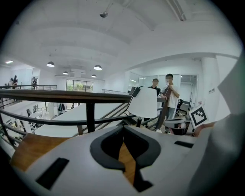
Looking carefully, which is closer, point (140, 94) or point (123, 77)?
point (140, 94)

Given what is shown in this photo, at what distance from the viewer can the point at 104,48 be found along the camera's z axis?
9.455 ft

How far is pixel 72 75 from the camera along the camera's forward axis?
4608 millimetres

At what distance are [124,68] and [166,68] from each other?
250.3 centimetres

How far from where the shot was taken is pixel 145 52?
174.8cm

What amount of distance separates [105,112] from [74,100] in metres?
1.930

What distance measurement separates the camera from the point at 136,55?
2141 millimetres

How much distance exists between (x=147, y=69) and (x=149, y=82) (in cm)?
97.5

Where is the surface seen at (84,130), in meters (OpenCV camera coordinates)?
(-1.092, 0.904, 1.319)

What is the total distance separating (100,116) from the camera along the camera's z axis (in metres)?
2.046

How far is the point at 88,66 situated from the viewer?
4.640 metres

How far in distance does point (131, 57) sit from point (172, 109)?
2.678m

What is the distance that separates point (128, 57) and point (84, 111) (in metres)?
3.158

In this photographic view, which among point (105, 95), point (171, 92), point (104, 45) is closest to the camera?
point (105, 95)

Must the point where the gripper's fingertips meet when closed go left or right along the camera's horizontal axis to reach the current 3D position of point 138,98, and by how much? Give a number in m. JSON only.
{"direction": "right", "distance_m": 0.084}

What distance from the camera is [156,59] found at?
1.473 m

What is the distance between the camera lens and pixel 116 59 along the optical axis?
3.769 metres

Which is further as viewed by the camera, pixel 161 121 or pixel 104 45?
pixel 104 45

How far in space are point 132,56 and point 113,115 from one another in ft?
9.260

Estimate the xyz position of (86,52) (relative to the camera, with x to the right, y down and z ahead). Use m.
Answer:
(-2.586, -3.234, 3.095)

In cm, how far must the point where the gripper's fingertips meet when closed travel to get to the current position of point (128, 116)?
55.4

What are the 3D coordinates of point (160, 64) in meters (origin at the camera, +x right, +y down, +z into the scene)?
(2.342, -2.130, 2.923)

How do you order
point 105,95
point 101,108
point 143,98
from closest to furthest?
1. point 143,98
2. point 105,95
3. point 101,108

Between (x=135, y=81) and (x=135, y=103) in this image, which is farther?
(x=135, y=81)

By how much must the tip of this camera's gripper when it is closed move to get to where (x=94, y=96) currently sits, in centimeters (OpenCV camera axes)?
(-21.4, -6.7, 27.6)

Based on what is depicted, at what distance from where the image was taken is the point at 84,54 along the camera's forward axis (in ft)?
10.533

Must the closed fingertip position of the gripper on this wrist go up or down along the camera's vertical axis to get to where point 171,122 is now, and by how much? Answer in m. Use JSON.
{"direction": "down", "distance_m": 0.048}
